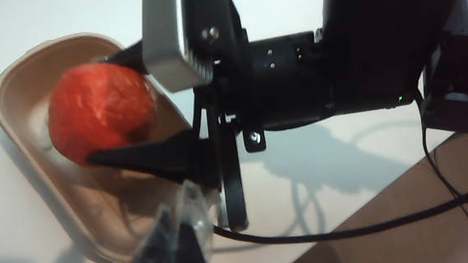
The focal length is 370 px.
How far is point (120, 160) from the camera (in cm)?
23.6
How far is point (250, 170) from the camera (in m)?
0.359
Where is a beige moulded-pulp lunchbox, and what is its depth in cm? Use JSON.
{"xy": [109, 204], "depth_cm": 31.0}
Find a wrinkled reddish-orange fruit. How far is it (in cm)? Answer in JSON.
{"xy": [102, 105], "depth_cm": 24.8}
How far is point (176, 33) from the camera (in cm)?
16.0
